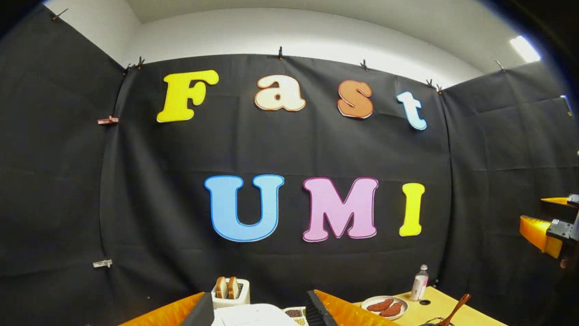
**Question:** Guess how far the toaster near (231, 292) is from the lens.
(A) 241.3 centimeters (B) 58.1 centimeters (C) 118.5 centimeters
**Answer:** (B)

**Question:** What distance separates pixel (122, 135) from the camera?
(A) 82.0 centimeters (B) 187.9 centimeters (C) 124.1 centimeters
**Answer:** (A)

**Question:** Give me the range from the camera to pixel (185, 284).
(A) 39.2 centimeters (B) 73.6 centimeters
**Answer:** (B)

**Question:** how far away is pixel (156, 86) from the camera in this shot
(A) 21.1 centimeters (B) 188.4 centimeters (C) 43.8 centimeters (D) 90.8 centimeters
**Answer:** (D)

**Question:** Next: depth of pixel (383, 113) minus depth of pixel (151, 275).
(A) 74.8 centimeters (B) 153.6 centimeters (C) 36.4 centimeters (D) 17.8 centimeters
**Answer:** (C)

